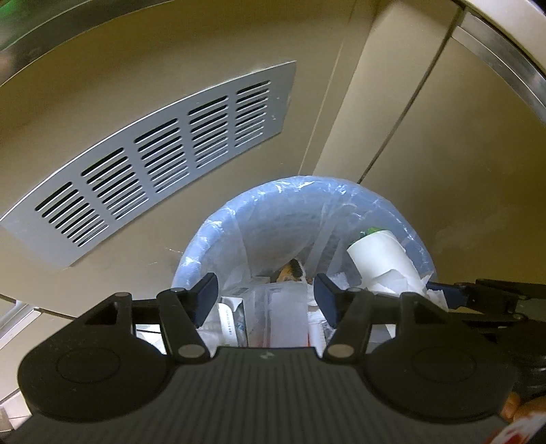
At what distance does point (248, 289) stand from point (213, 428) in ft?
0.847

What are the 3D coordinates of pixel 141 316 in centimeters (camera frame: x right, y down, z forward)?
(-4.8, 3.8, 8.4)

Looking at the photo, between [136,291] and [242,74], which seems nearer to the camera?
[242,74]

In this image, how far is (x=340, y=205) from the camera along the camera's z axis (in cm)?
25.4

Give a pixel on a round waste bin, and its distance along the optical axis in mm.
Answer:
(218,225), 217 mm

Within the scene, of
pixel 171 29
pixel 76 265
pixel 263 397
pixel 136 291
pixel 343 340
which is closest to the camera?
pixel 263 397

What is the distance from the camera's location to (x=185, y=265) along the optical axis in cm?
19.6

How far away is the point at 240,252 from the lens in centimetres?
26.5

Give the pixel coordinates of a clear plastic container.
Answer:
(287, 314)

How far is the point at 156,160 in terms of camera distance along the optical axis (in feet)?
0.509

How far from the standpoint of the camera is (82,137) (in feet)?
0.326

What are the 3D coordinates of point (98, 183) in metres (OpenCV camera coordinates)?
(-0.103, -0.021, 0.130)

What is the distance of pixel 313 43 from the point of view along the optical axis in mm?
161

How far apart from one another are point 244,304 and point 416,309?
0.201m

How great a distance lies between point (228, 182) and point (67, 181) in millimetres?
155

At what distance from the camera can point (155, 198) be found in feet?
0.601

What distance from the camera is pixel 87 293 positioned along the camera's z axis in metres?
0.197

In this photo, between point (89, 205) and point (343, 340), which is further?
point (89, 205)

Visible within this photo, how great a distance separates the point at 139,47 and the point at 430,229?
0.332 metres

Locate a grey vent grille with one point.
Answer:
[154,164]
